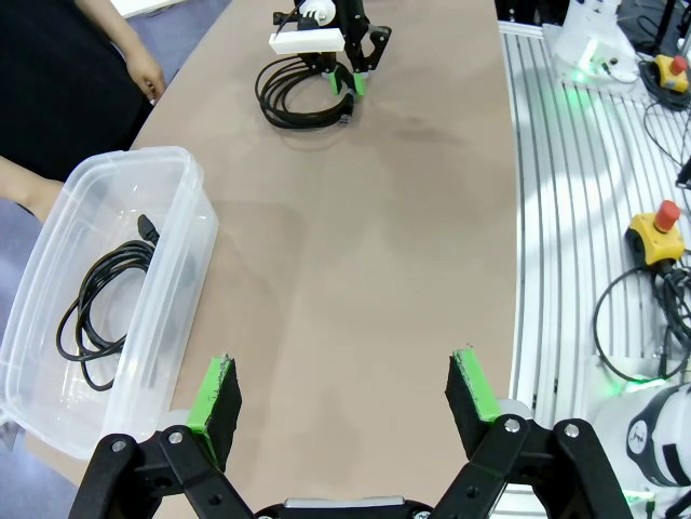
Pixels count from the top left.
Comparing the spot at pixel <147, 188> with the bin at <178, 271>, the nearer to the camera is the bin at <178, 271>.
Comparing the spot at pixel <324, 217> with the spot at pixel <457, 336>, the nearer to the camera is the spot at pixel <457, 336>.
Comparing the spot at pixel <5, 294> with the spot at pixel <273, 314>, the nearer to the camera is the spot at pixel <273, 314>.
Comparing the spot at pixel <559, 333> with the spot at pixel <66, 328>, the nearer to the camera is the spot at pixel <66, 328>.
Taking depth into account, the bin at <178, 271> and the spot at pixel <324, 217> are 17.9 cm apart.
The distance from the spot at pixel <273, 314> to the spot at pixel <5, 294> is 230.0 cm.
The spot at pixel <147, 188> lies at a distance from the spot at pixel <559, 333> of about 59.0 cm.
